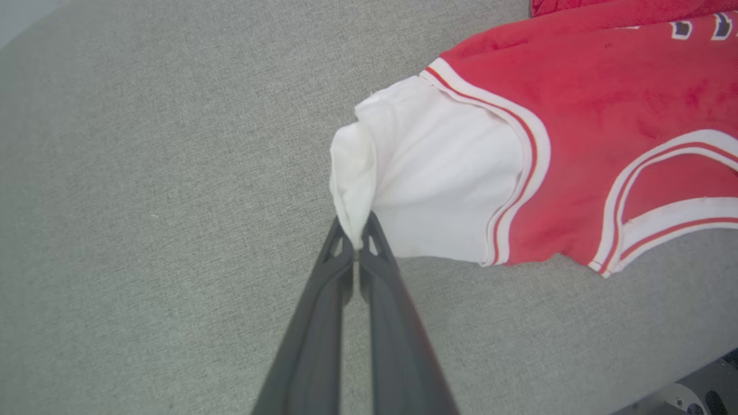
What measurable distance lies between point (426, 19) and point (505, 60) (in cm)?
8.0

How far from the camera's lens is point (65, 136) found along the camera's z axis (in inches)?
8.70

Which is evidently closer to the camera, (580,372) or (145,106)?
(580,372)

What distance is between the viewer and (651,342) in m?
0.18

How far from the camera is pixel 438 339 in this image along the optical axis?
0.18m

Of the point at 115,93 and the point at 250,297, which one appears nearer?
the point at 250,297

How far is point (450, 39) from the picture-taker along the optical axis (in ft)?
0.68

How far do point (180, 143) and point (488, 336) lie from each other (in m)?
0.25

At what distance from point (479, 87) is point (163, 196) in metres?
0.22

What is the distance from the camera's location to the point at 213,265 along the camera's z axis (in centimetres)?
18.7

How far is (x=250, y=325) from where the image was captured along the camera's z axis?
0.18 m

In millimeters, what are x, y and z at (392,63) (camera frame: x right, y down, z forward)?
(18, -100, 206)

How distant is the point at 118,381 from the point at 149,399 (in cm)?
2.7

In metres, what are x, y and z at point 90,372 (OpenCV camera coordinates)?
(-0.196, 0.122, 0.184)

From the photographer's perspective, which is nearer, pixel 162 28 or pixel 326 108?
pixel 326 108

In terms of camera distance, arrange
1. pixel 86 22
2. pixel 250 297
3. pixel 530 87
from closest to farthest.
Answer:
pixel 530 87
pixel 250 297
pixel 86 22

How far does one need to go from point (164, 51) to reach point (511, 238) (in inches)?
11.91

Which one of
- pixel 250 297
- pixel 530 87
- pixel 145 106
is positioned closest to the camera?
pixel 530 87

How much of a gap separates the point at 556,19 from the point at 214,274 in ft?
0.91

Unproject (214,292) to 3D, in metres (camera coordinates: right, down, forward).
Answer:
(-0.103, 0.062, 0.185)

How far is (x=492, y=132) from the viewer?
14.6 cm

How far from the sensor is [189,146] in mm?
204

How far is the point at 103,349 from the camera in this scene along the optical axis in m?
0.18
